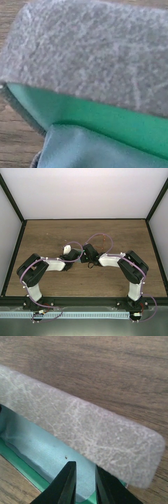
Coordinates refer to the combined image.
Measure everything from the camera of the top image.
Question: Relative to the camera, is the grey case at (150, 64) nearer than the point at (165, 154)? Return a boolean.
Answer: True

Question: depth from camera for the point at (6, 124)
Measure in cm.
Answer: I'd estimate 12.7 centimetres.

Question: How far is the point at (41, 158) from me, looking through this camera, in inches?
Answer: 3.8 inches or so.

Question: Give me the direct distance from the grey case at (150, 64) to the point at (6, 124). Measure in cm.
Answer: Roughly 9.4 centimetres.

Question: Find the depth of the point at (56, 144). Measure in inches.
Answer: Its depth is about 3.9 inches.

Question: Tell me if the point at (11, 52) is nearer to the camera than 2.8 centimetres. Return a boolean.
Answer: False

